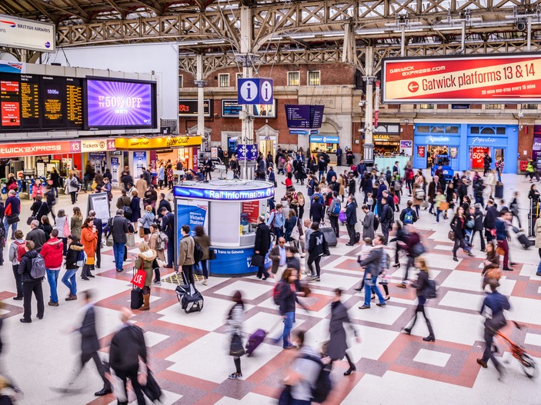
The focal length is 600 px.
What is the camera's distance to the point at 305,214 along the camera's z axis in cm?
2277

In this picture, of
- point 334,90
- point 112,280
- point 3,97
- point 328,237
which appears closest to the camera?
point 112,280

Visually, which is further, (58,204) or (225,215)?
(58,204)

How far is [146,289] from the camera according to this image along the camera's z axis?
38.9ft

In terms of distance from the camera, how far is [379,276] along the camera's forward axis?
12850 millimetres

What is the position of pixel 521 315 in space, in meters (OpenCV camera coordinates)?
(4.83, 2.18, 11.36)

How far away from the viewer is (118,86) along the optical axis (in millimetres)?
30260

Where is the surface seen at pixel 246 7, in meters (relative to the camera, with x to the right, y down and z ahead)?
(-0.94, -7.82, 24.29)

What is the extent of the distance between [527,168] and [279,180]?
14.4m

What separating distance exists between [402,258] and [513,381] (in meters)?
7.49

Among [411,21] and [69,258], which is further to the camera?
[411,21]

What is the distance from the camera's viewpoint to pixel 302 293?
32.8 ft

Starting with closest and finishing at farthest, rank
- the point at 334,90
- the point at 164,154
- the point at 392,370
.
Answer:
the point at 392,370 → the point at 164,154 → the point at 334,90

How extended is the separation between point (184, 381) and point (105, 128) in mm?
23046

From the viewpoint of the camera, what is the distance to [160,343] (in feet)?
33.4

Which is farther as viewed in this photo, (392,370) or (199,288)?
(199,288)

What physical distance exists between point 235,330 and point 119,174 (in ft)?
77.7

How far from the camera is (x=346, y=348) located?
8.28m

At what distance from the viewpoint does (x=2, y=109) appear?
24.8m

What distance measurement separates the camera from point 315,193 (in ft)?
68.4

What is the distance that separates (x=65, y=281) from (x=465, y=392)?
26.1 ft

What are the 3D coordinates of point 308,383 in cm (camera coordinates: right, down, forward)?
(40, 193, 641)

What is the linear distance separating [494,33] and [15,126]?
27.1 m
